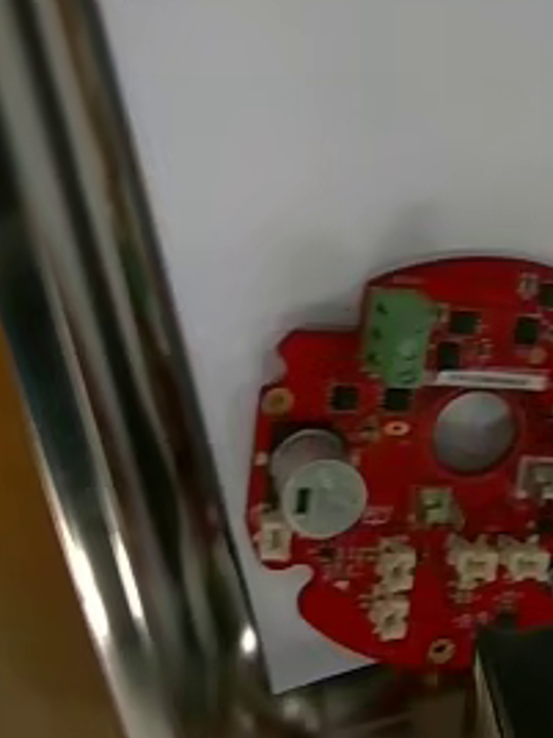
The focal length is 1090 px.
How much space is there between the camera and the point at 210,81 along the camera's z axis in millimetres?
192

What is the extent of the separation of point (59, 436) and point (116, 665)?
0.05m

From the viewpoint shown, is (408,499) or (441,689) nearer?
(408,499)

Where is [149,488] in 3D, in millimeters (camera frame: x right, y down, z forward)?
(-25, 23, 223)

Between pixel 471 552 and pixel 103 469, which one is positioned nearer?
pixel 103 469

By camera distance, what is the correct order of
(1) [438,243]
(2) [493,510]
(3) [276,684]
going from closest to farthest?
(1) [438,243] < (2) [493,510] < (3) [276,684]

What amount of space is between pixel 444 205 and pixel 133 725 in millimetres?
118

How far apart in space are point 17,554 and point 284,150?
106 millimetres

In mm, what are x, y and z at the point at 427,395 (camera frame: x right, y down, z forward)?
(31, 5, 226)

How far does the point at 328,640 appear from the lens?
258 millimetres

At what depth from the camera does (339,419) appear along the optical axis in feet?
0.73

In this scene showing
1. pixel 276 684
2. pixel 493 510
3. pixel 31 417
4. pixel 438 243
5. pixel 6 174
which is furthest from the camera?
pixel 276 684

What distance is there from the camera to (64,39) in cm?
18.3

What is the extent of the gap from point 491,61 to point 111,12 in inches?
2.82

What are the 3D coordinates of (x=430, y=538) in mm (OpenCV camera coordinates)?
(32, 34, 236)

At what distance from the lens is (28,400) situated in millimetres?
186

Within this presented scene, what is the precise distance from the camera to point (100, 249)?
0.662ft

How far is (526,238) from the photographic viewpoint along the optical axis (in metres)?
0.22

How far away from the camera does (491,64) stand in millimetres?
199

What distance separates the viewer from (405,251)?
0.21 m

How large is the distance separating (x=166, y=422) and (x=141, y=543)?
2.4 centimetres

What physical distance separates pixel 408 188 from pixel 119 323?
0.202 feet
